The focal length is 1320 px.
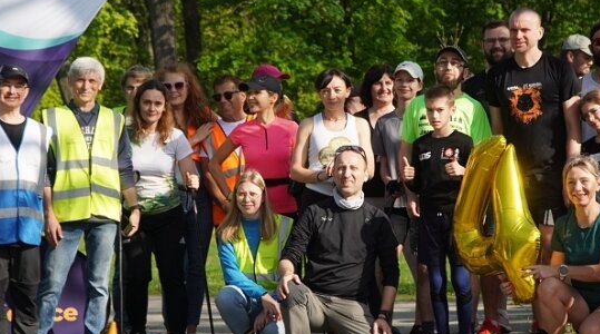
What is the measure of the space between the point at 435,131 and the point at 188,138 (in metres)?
2.11

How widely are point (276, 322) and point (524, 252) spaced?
169cm

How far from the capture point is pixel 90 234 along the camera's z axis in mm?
9058

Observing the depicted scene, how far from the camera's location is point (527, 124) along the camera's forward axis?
353 inches

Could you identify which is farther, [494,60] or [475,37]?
[475,37]

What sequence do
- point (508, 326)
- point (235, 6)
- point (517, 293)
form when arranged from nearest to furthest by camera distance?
point (517, 293)
point (508, 326)
point (235, 6)

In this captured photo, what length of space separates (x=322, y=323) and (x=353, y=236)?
622 millimetres

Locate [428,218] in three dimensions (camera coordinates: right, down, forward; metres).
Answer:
(0.86, 0.35, 8.91)

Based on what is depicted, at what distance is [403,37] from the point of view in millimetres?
32927

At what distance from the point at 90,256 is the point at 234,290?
40.7 inches

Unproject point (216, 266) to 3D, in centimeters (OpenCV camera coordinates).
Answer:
(-110, 132, 1740)

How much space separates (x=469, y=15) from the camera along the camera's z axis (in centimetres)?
3773

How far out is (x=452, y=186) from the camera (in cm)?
883

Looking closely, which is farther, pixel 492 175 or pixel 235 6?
pixel 235 6

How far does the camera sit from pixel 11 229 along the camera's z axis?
8.34m

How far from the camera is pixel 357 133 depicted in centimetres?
933

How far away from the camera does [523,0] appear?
37.0 metres

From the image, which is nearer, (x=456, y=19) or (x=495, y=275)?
(x=495, y=275)

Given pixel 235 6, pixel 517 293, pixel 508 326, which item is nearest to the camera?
pixel 517 293

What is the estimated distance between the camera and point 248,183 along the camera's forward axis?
29.4 ft

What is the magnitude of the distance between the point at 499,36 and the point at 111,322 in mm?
3683

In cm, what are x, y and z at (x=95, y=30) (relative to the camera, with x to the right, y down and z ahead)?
(-442, -294, 2844)

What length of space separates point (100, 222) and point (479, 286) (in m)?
3.17
